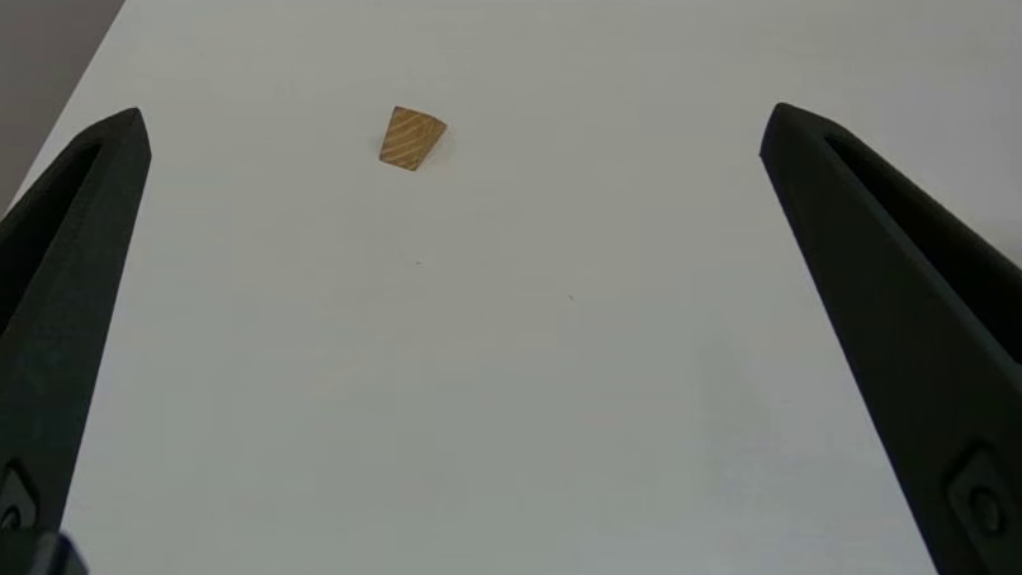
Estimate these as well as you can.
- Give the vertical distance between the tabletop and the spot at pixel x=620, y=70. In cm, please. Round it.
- 0 cm
